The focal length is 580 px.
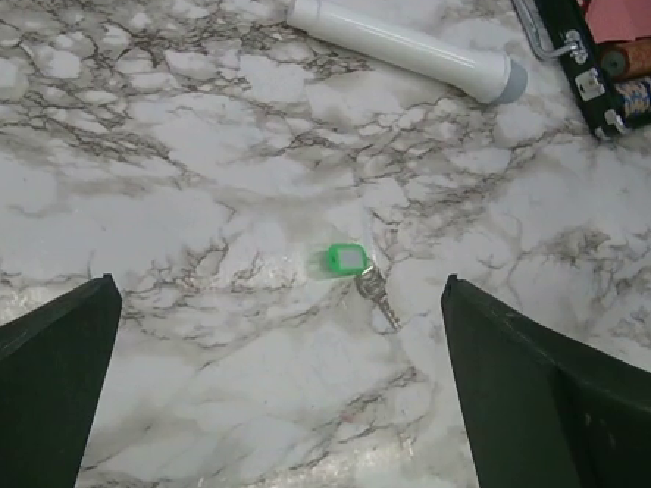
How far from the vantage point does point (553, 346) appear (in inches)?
3.98

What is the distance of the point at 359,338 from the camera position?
44.3 centimetres

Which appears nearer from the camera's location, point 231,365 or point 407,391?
point 231,365

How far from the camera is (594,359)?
3.78 inches

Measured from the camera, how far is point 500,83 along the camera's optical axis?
0.52m

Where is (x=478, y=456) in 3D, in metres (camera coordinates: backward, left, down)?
(-0.126, -0.033, 0.046)

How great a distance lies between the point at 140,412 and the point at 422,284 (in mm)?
242

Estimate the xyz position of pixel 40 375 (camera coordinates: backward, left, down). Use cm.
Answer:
(-10.6, 5.3, 2.5)

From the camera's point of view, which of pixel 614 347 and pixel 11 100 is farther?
pixel 614 347

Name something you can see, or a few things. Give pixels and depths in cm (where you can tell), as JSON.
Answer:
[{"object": "green keyring", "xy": [344, 257]}, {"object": "small grey key", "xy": [376, 293], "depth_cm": 45.8}]

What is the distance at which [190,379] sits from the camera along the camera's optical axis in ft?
1.24

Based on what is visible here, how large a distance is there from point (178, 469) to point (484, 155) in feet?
1.25

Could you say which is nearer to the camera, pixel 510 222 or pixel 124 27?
pixel 124 27

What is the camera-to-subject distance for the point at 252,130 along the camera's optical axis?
439mm

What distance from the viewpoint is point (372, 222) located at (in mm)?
472

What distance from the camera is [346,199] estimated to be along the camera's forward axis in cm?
46.5

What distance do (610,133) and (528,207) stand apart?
0.14 m

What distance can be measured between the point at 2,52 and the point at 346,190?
0.871 ft
